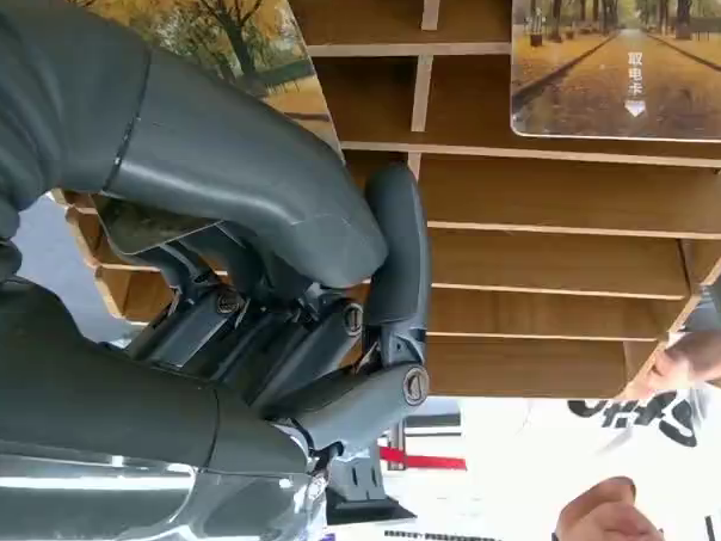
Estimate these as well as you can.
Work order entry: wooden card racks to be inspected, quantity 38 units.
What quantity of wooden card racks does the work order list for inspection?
The work order lists 38 units for inspection.

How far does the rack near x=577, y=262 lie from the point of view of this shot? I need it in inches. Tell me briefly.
Roughly 7.8 inches.

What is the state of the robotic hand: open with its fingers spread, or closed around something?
Closed around a card

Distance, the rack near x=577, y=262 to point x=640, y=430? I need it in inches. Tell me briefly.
About 25.3 inches.

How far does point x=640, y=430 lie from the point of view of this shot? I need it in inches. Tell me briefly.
28.0 inches from the camera.

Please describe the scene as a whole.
A dark grey robotic hand holds a printed card beside a brown wooden rack with many slots, and another card showing a tree-lined path covered in yellow leaves is at the upper right. At the lower right, a person in a white shirt with black lettering has one hand at the edge of the rack. The background at the bottom is very bright, with a red strip visible near the robotic fingers.

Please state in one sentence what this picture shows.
A dark grey robotic hand grips a card with an autumn scene on it in front of a wooden rack of slots.

